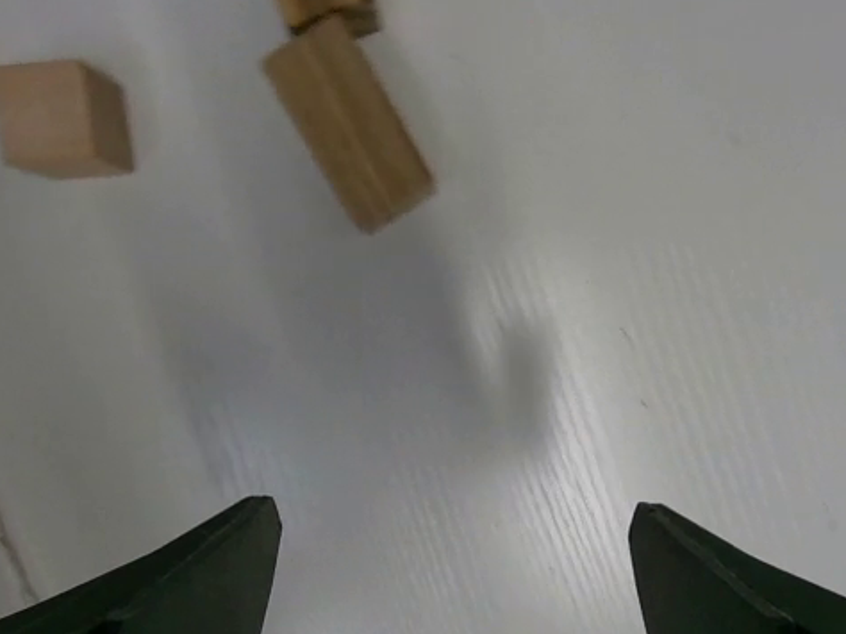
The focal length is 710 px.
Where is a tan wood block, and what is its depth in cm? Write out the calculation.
Location: (323, 77)
Opposite edges: (299, 36), (401, 213)
Apparent size = √((401 - 299)² + (213 - 36)²) = 204 px
Physical size ≈ 6.1 cm
Distance from the camera = focal length · physical size / apparent size = 710 · 6.1 / 204 = 21.2 cm
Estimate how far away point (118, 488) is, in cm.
26.5
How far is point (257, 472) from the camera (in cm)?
26.6
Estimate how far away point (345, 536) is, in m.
0.270
